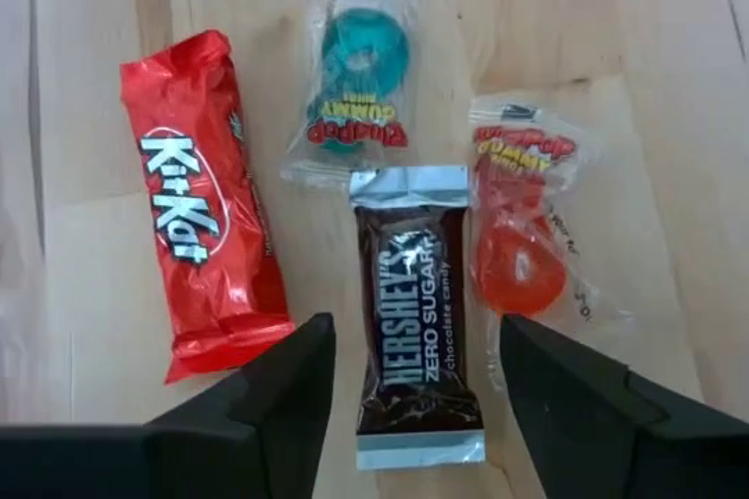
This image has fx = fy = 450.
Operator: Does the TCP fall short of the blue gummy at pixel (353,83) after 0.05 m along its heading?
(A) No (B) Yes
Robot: A
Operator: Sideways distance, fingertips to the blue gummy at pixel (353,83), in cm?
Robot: 1.7 cm to the left
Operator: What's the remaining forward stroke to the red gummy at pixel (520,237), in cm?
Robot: 1.7 cm
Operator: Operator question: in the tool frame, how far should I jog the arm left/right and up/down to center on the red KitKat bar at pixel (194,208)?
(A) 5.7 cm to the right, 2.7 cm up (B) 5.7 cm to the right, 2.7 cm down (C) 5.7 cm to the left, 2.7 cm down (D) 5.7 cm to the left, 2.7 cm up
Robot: D
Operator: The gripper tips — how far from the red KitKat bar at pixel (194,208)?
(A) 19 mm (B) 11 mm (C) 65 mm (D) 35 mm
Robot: C
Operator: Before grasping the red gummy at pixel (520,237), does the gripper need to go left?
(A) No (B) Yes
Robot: A
